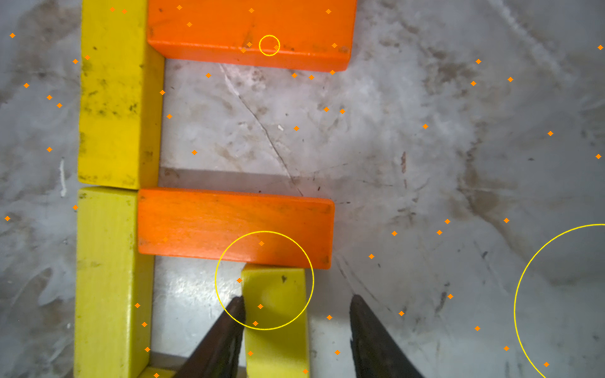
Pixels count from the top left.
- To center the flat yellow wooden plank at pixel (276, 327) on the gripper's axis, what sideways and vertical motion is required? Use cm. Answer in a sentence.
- The horizontal and vertical correction to target the flat yellow wooden plank at pixel (276, 327) is 1.0 cm left and 0.6 cm down.
